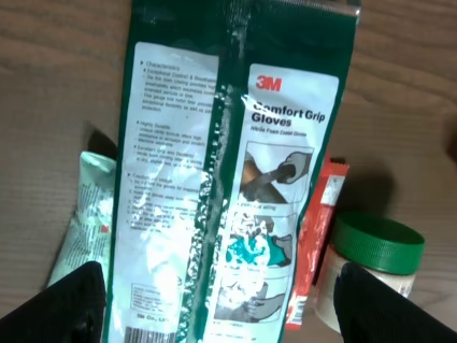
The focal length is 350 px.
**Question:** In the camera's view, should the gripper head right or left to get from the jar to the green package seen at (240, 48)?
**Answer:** left

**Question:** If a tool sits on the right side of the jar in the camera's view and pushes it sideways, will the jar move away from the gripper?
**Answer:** no

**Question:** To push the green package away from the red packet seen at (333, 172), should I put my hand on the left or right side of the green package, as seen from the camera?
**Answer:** right

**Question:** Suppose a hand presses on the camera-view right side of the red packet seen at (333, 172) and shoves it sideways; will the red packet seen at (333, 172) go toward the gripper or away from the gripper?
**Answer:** toward the gripper

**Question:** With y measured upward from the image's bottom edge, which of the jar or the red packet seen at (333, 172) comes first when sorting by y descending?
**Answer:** the red packet

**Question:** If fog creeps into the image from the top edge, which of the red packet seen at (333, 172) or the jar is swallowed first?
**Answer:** the red packet

